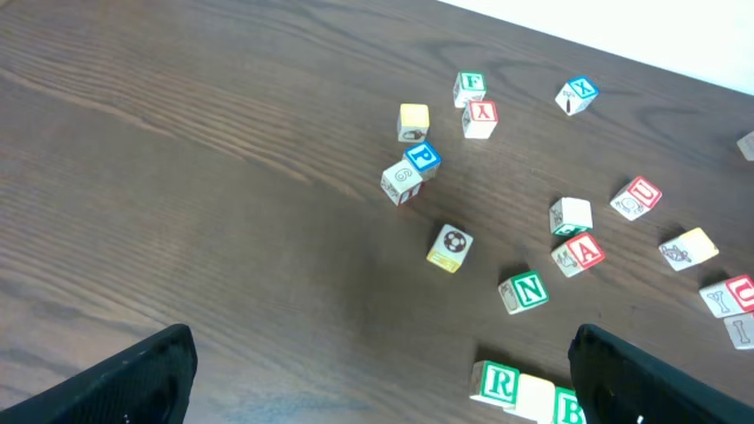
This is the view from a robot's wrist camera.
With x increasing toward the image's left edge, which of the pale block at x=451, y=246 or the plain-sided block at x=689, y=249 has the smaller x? the plain-sided block
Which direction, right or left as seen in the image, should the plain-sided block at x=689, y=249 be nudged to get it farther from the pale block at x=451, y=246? right
